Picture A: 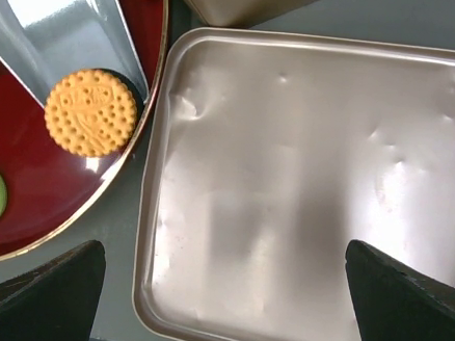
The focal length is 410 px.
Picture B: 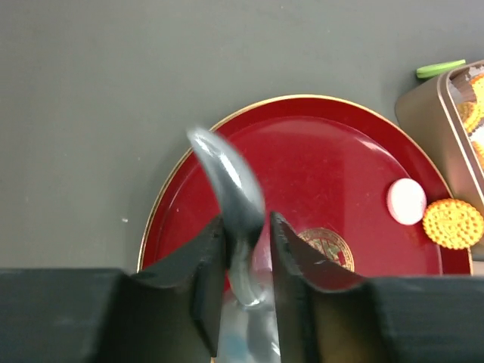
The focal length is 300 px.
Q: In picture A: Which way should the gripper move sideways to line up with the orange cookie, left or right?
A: Left.
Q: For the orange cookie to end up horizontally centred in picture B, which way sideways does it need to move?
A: Left.
